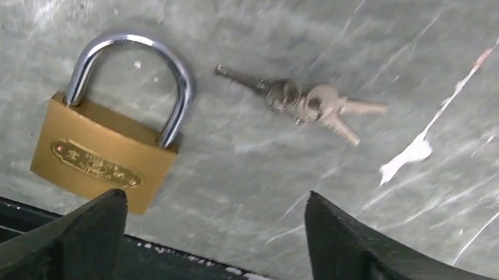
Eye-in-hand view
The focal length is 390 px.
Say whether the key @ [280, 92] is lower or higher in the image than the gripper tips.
higher
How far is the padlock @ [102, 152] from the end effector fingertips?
77 mm
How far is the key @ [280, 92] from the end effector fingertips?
70 mm
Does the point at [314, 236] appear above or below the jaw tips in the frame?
below
